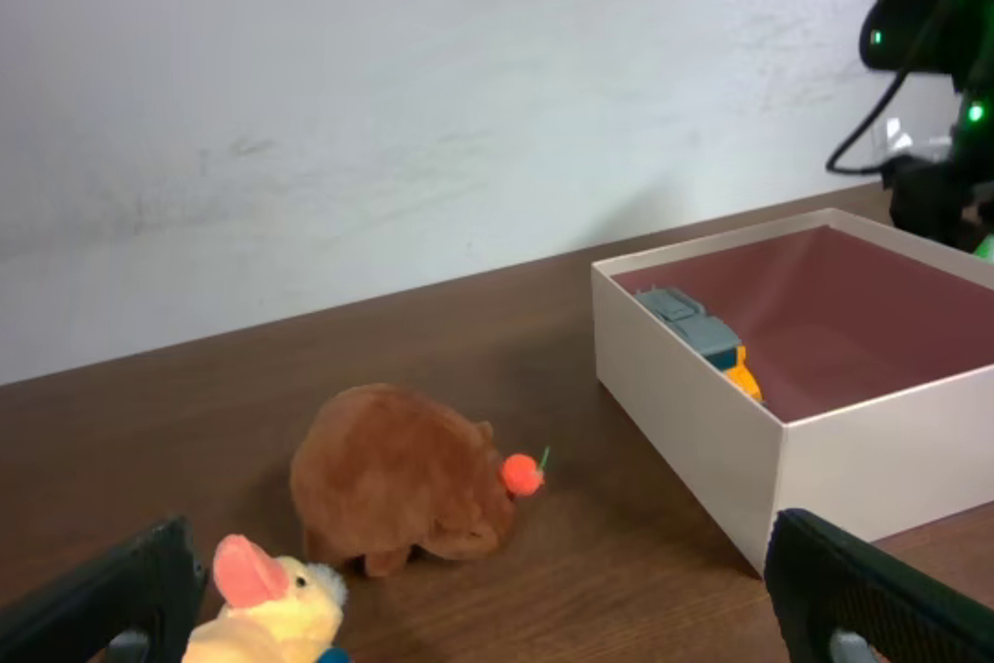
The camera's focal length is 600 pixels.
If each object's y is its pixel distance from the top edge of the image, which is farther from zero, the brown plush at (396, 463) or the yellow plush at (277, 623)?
the yellow plush
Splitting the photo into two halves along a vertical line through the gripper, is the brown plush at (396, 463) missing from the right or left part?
right
